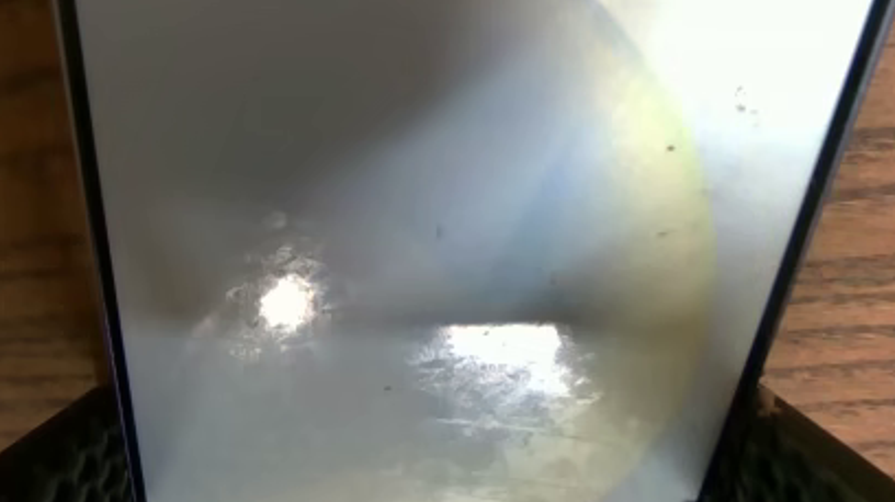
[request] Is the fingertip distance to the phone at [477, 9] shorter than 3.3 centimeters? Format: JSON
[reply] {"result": false}
